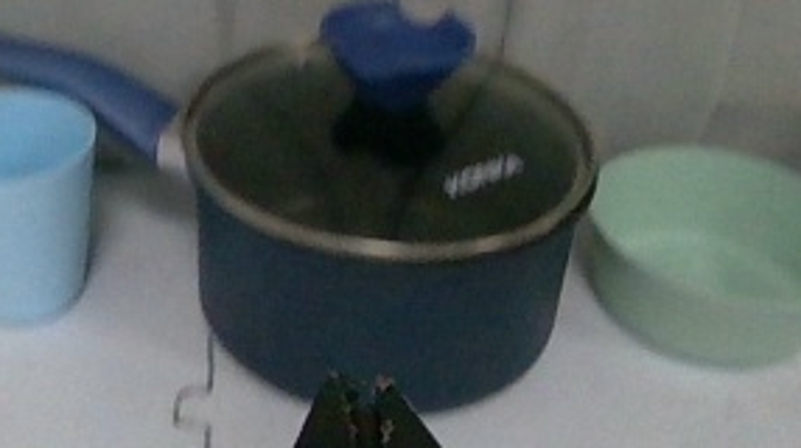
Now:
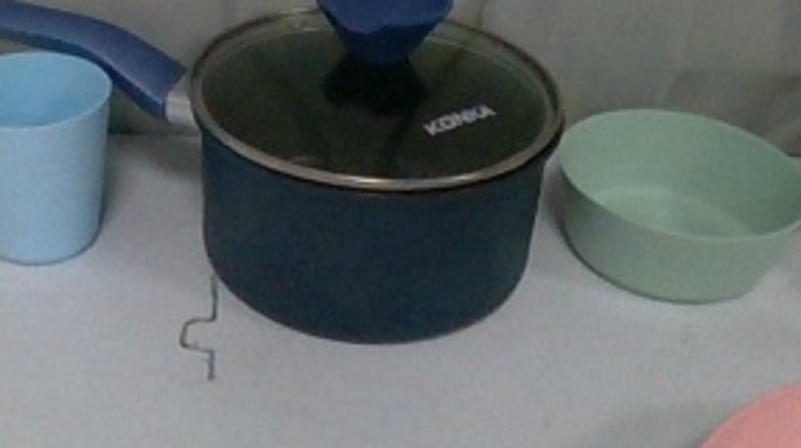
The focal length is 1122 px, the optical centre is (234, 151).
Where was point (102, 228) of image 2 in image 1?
[88, 280]
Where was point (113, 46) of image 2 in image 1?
[99, 85]
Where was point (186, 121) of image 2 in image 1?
[179, 171]
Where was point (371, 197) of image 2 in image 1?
[384, 267]
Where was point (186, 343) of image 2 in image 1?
[179, 419]
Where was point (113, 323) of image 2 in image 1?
[98, 394]
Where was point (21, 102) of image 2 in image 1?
out of view
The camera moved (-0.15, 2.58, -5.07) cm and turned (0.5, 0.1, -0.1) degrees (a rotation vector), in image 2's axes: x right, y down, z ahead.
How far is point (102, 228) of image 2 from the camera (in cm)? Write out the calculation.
In image 1: (88, 280)
Lens distortion: small
With the camera's turn undone = (88, 280) rotated by (-0.5, -0.1, 0.1) degrees = (86, 290)
Disparity in y = 290 - 228 = 62 px
Pixels from centre = 290 - 151 = 139 px
Depth = (focal length * move down - pixels from centre * move ahead) / disparity = (1122 * 2.58 - 139 * (-5.07)) / 62 = (2894.76 - (-704.73)) / 62 = 3599.49 / 62 = 58.1 cm
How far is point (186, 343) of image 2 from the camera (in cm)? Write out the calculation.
In image 1: (179, 419)
Lens distortion: small
With the camera's turn undone = (179, 419) rotated by (-0.5, -0.1, 0.1) degrees = (176, 429)
Disparity in y = 429 - 343 = 86 px
Pixels from centre = 429 - 151 = 278 px
Depth = (focal length * move down - pixels from centre * move ahead) / disparity = (1122 * 2.58 - 278 * (-5.07)) / 86 = (2894.76 - (-1409.46)) / 86 = 4304.22 / 86 = 50.0 cm
